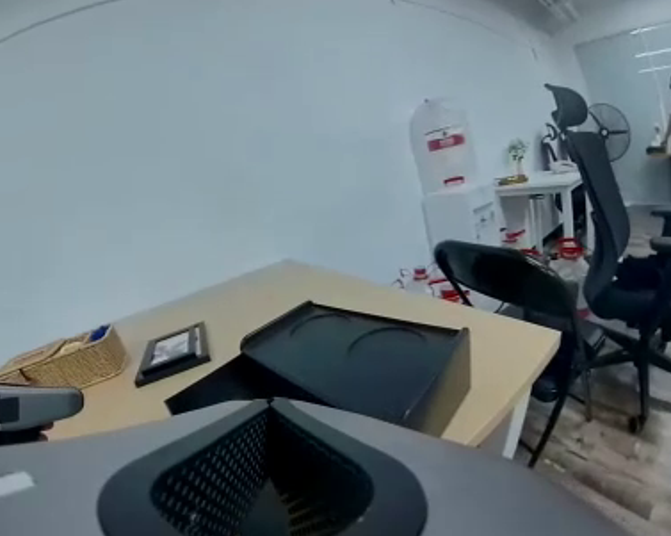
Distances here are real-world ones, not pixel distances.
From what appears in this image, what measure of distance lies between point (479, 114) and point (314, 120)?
135.7cm

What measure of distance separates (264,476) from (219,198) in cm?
104.2

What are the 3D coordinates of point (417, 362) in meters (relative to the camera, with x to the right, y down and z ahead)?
(0.078, 0.087, 0.246)

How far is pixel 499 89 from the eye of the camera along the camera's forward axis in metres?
1.885

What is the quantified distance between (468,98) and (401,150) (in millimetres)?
854

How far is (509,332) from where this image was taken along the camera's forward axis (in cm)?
35.2

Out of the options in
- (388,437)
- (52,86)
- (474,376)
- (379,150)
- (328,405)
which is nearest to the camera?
(388,437)

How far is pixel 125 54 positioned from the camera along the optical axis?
0.689m

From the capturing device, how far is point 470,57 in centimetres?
170.4

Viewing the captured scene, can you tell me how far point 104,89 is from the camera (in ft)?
2.206

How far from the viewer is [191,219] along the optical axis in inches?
36.22

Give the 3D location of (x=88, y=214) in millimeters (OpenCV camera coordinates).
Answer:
(-881, -205, 707)

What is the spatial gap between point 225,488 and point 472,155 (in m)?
1.614

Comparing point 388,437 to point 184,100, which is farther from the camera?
point 184,100

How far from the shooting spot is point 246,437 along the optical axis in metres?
0.080

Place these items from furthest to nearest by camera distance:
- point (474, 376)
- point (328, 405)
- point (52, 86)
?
point (52, 86)
point (474, 376)
point (328, 405)

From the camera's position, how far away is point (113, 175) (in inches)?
29.25

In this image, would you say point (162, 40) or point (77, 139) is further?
point (162, 40)

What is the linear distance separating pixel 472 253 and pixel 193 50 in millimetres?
1263

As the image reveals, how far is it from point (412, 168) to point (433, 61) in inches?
32.06

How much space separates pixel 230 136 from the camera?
3.157 ft

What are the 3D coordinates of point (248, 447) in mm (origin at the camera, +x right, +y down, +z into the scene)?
(-28, 63, 80)

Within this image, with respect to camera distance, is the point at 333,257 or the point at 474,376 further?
the point at 333,257
